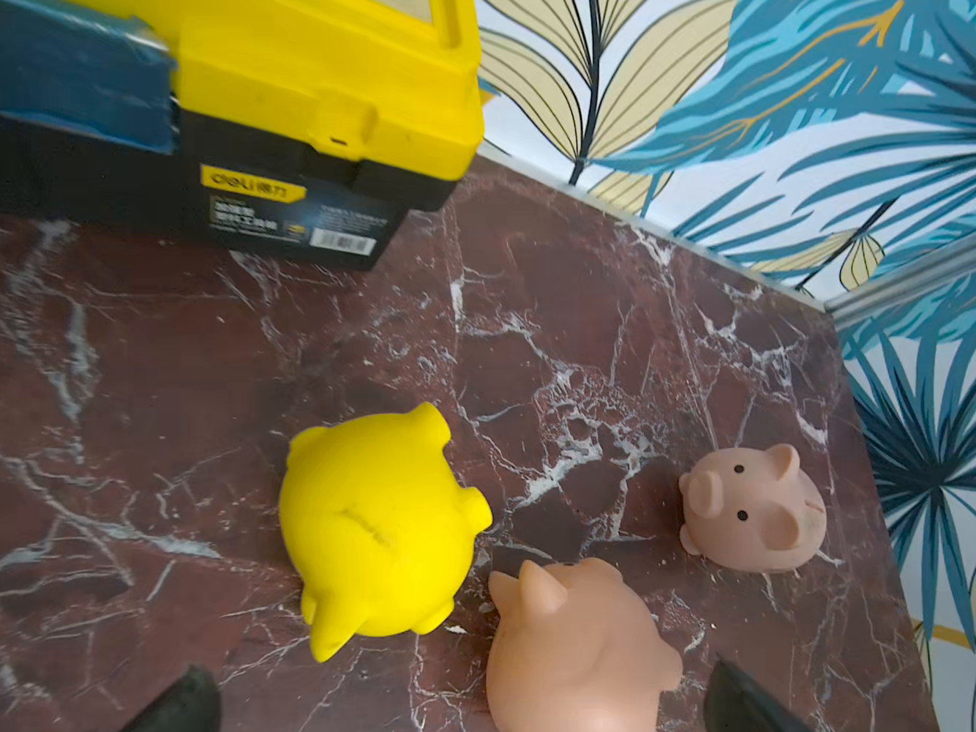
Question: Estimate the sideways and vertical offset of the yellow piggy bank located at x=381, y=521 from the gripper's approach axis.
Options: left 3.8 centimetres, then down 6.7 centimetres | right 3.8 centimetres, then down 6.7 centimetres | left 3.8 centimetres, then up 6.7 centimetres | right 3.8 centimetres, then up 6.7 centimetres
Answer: left 3.8 centimetres, then down 6.7 centimetres

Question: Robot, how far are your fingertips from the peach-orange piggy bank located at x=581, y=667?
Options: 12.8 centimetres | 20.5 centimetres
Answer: 20.5 centimetres

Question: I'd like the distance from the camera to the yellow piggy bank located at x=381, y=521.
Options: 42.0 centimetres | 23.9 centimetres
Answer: 23.9 centimetres

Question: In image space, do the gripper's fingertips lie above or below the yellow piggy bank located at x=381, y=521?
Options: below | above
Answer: below

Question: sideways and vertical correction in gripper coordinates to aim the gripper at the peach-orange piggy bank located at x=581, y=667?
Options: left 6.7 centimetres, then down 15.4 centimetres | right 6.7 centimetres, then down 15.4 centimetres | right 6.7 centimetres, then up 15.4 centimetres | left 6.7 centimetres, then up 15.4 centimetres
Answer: right 6.7 centimetres, then down 15.4 centimetres

